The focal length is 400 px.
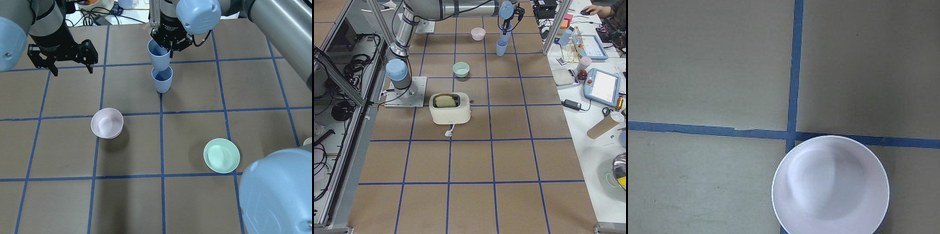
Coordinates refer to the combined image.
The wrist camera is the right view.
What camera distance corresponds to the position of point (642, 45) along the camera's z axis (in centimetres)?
44.5

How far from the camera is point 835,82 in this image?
1.441 ft

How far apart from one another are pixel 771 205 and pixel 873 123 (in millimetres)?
148

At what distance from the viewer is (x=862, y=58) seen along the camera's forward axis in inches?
17.15

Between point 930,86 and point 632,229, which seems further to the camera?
point 632,229

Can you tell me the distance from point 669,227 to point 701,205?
0.154 ft

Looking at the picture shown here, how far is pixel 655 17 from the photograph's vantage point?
0.442 meters

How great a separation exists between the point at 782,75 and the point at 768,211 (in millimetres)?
155

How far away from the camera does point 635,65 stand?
1.466ft

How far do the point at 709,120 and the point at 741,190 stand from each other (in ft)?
0.290

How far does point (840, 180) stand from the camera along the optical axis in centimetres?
44.6

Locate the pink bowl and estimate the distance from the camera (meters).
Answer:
(829,192), 0.448 meters

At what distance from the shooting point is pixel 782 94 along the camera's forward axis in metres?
0.443

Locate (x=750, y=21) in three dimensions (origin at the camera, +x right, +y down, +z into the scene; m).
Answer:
(-0.037, -0.105, 0.437)

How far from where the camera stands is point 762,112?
1.462 ft

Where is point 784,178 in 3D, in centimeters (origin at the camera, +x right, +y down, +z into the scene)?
(0.1, 6.8, 43.9)
